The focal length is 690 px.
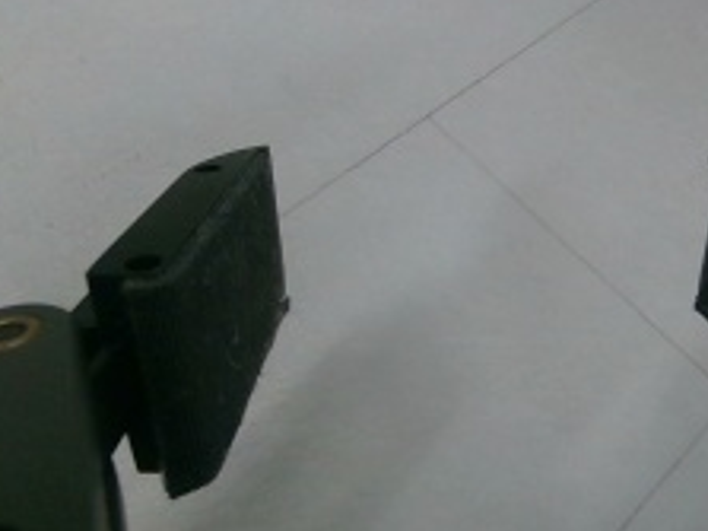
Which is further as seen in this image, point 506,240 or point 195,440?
point 506,240

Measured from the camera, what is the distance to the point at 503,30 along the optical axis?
178 millimetres

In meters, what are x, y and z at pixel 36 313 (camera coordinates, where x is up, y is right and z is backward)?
(-0.005, -0.036, -0.085)

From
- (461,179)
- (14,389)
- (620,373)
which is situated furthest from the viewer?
(461,179)

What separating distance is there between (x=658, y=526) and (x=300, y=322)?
0.261 feet

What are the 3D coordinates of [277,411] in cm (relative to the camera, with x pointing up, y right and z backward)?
(-2.8, -1.4, -13.4)

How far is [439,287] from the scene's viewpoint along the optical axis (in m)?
0.14

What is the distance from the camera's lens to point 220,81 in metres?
0.17

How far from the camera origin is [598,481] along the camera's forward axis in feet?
0.41

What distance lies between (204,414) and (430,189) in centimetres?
8.5

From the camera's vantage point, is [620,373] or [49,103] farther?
[49,103]

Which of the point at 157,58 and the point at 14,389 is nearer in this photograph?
the point at 14,389

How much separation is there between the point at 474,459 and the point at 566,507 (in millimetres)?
19

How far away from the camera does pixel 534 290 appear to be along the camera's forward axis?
144mm

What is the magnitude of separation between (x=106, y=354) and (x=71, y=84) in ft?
0.35

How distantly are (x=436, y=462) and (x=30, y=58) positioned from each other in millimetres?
132

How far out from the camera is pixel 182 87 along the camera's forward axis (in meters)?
0.17

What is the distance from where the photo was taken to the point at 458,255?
0.15 metres

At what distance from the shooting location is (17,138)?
0.16 m

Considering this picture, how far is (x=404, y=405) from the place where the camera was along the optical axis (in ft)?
0.44

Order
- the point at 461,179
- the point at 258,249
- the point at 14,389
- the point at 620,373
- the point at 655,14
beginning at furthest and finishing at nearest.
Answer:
1. the point at 655,14
2. the point at 461,179
3. the point at 620,373
4. the point at 258,249
5. the point at 14,389

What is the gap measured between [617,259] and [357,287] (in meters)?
0.06

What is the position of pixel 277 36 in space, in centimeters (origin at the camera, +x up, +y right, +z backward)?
(5.7, -1.8, -17.6)
